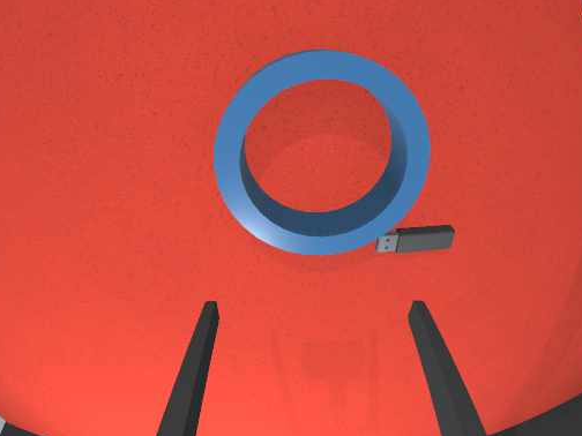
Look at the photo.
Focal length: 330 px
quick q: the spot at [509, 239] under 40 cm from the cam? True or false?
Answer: True
